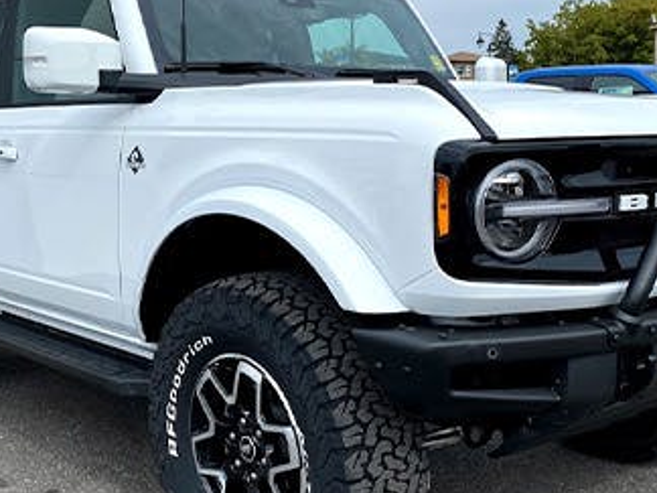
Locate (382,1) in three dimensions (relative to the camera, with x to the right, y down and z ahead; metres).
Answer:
(0.22, -0.99, 3.90)

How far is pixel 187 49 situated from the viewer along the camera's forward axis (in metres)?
3.04

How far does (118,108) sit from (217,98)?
465mm

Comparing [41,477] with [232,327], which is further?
[41,477]

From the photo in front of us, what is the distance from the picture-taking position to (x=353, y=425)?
7.24 feet

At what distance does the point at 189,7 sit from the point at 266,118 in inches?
35.7

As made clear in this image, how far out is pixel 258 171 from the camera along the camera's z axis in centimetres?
244

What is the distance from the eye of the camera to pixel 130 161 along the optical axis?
2875mm

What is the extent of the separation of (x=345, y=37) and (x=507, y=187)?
1561mm

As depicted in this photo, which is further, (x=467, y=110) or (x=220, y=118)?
(x=220, y=118)

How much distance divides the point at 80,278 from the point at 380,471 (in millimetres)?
1420

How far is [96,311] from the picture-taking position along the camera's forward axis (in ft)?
10.3

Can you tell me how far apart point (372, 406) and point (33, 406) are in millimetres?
2579

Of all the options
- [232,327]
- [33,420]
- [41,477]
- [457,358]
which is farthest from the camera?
[33,420]

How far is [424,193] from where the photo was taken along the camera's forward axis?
2.07m

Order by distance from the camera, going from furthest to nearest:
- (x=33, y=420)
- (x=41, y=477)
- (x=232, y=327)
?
(x=33, y=420) > (x=41, y=477) > (x=232, y=327)

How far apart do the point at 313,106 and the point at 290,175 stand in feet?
0.59

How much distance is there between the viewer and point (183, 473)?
2666 mm

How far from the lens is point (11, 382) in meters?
4.76

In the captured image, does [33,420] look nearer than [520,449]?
No

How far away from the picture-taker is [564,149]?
2.17 metres

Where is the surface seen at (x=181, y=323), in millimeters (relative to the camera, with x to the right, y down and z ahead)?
(-405, 212, 2617)

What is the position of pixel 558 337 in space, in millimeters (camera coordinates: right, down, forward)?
(503, 200, 2088)
